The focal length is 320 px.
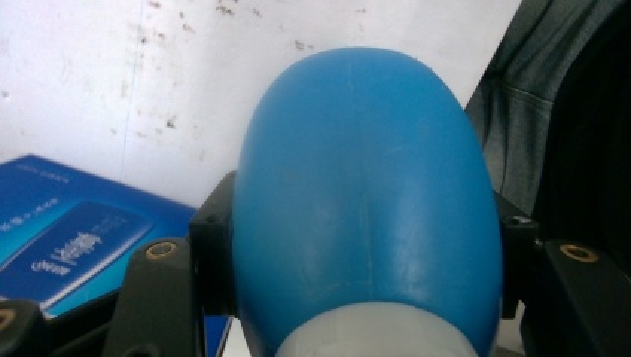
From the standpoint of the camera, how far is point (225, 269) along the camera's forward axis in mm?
79

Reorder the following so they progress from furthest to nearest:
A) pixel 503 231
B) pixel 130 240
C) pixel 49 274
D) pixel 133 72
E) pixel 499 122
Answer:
pixel 499 122 > pixel 133 72 > pixel 130 240 > pixel 49 274 > pixel 503 231

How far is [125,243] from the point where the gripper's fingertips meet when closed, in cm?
22.8

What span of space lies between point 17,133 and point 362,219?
0.399 metres

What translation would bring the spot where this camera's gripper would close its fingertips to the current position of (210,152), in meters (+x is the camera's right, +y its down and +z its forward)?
(-0.114, -0.034, 0.207)

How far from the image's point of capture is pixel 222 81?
0.294m

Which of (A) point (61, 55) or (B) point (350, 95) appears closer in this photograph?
(B) point (350, 95)

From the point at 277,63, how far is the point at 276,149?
0.233 m

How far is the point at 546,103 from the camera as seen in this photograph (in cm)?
38.4

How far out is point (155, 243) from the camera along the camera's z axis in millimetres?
76

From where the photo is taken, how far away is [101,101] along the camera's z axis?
303mm

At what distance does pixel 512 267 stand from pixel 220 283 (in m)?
0.072

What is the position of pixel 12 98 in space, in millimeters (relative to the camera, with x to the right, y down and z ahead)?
(-287, -76, 304)

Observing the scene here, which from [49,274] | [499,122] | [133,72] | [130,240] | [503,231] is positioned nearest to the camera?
[503,231]

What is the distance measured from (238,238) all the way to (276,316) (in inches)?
0.75

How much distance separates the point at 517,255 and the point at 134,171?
1.135 feet

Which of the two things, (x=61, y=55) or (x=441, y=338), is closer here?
(x=441, y=338)

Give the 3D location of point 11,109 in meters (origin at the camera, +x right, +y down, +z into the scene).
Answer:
(-0.293, -0.067, 0.308)

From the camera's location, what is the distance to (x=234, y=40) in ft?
0.919

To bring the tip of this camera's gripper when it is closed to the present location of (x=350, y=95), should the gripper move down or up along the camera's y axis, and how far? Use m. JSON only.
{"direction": "up", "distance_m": 0.027}

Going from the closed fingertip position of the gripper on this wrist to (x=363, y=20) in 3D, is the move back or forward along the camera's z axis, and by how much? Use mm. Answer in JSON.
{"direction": "forward", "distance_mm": 158}

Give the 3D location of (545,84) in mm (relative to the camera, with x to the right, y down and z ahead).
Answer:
(274, -113, 383)

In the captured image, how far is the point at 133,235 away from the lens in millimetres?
275

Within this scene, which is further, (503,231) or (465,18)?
(465,18)

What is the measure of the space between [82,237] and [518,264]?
0.292 metres

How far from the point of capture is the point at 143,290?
0.060 m

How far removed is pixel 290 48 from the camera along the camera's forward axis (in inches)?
11.09
